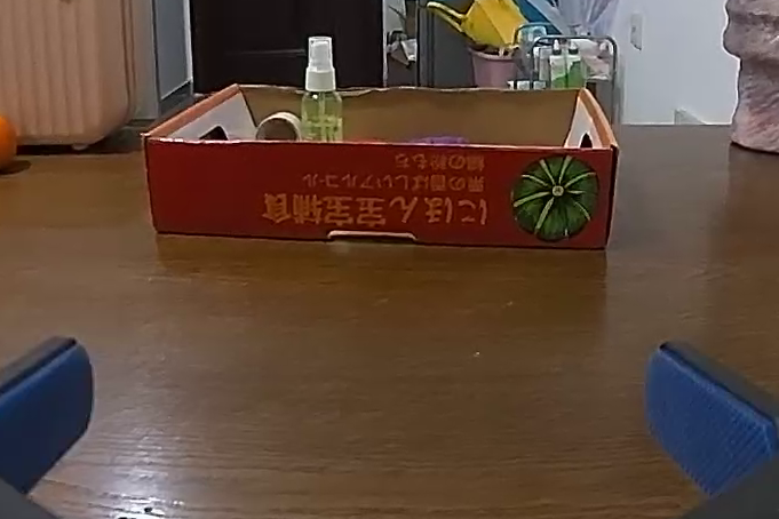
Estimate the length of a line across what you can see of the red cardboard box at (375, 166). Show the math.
True span ≈ 32.6 cm
Edge pixels: (144, 163), (616, 170)
Span in pixels = √((616 - 144)² + (170 - 163)²) = 472 px
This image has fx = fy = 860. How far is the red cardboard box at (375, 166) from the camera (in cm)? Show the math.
Distance = focal length · true span / span in pixels = 860 · 32.6 / 472 = 59.4 cm
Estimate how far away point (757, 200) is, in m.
0.657
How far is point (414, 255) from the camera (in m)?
0.560
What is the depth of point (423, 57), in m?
3.546
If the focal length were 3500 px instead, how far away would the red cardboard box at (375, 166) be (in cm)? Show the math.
Distance = focal length · true span / span in pixels = 3500 · 32.6 / 472 = 241.7 cm
